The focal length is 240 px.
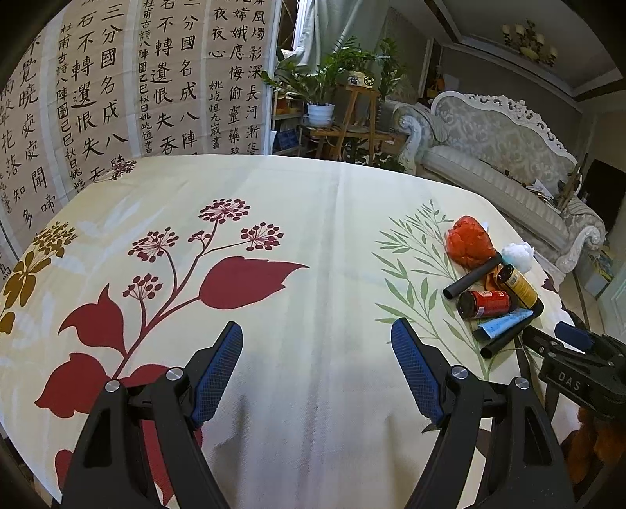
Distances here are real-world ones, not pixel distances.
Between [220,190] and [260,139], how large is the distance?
2.975ft

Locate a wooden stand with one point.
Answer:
(358, 118)

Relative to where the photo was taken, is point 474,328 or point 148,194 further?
point 148,194

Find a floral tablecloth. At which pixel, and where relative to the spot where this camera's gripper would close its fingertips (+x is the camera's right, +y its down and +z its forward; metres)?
[313, 243], offset (-0.002, -0.053, 0.089)

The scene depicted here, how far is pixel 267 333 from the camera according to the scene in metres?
0.15

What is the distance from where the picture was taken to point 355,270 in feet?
0.65

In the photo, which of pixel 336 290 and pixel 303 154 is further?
pixel 303 154

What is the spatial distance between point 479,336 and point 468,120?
2274mm

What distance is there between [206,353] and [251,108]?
3.616ft

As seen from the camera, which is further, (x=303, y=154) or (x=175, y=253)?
(x=303, y=154)

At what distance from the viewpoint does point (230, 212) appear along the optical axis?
0.798 feet

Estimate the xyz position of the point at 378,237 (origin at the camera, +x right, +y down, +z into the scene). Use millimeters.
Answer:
(64, -26, 239)

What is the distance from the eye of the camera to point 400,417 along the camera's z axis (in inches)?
4.46

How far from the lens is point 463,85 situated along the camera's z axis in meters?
3.16

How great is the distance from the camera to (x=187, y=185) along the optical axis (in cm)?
28.5

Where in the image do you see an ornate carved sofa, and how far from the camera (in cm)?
[505,157], 143.4 cm

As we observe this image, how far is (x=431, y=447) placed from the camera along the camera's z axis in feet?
0.32

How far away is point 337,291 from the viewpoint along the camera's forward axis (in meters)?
0.18

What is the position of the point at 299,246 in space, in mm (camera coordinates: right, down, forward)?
(-15, -15, 214)

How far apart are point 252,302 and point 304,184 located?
0.20 meters
